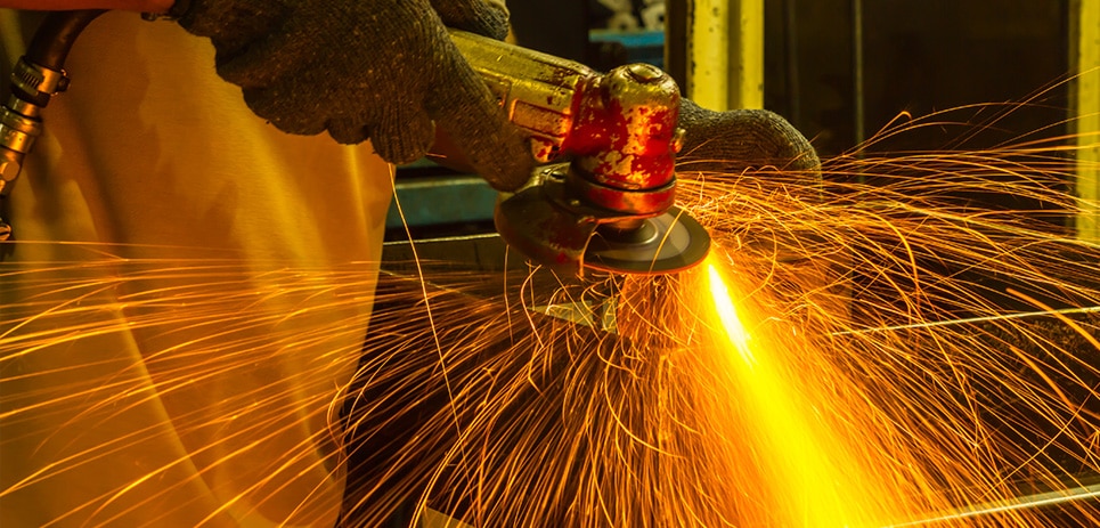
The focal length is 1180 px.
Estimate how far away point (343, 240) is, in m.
0.79
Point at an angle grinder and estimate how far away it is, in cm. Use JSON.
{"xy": [591, 163], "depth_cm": 58.7}
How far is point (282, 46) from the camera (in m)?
0.53
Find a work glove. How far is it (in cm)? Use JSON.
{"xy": [743, 143], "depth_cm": 75.6}
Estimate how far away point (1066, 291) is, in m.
0.97
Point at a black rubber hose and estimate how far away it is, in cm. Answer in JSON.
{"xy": [55, 45], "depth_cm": 59.5}
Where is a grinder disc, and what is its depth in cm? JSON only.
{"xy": [650, 245], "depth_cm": 59.7}
